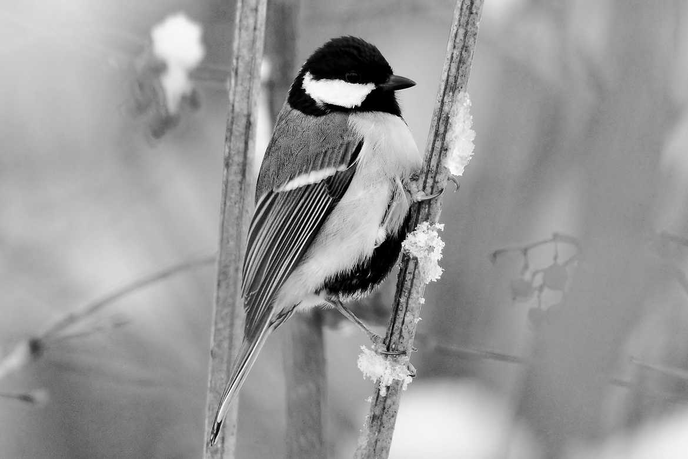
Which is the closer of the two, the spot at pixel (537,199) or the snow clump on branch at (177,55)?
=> the snow clump on branch at (177,55)
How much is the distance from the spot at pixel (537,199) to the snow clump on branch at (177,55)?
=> about 17.3 centimetres
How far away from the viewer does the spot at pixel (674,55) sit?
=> about 36.2 centimetres
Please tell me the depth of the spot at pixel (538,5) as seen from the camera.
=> about 45.7 centimetres
